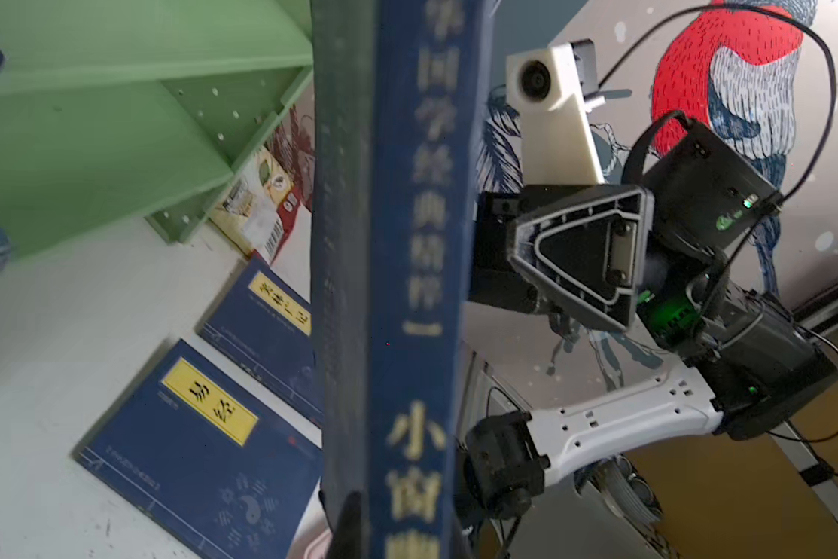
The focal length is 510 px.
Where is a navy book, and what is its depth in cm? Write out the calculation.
Location: (197, 453)
Opposite edges: (127, 398), (295, 530)
Span in pixels = √((295 - 127)² + (530 - 398)²) = 214 px
Physical span ≈ 18.2 cm
Distance from the camera = focal length × physical span / span in pixels = 510 × 18.2 / 214 = 43.4 cm
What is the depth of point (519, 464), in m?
0.52
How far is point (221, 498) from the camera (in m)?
0.43
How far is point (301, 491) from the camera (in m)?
0.48
